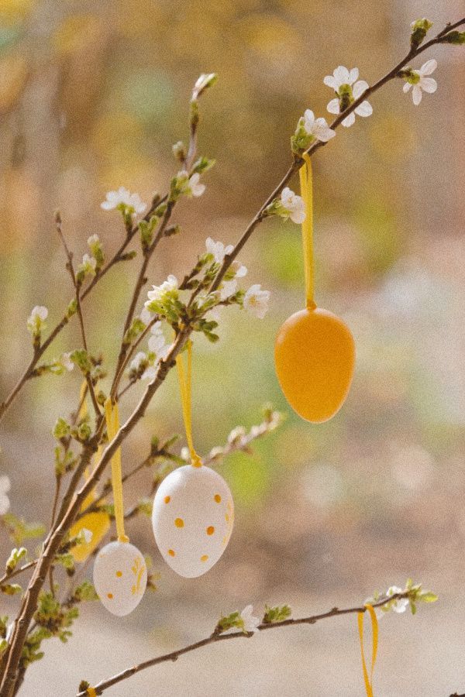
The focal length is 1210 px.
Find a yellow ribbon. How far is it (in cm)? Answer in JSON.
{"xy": [308, 227], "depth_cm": 63.0}
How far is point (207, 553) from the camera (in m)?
0.626
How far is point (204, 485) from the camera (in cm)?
62.4
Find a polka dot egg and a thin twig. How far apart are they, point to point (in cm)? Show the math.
Polka dot egg: at (192, 519), depth ~ 61.7 cm
Thin twig: at (78, 307), depth ~ 64.4 cm
Gap across the image ~ 12.5 cm
Depth gap = 64.4 - 61.7 = 2.7 cm
Distance = sqrt(gap across the image**2 + depth gap**2) = sqrt(12.5**2 + 2.7**2) = 12.8 cm
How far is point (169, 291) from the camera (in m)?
0.599
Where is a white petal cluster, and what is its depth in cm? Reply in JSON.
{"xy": [353, 90], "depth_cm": 60.1}
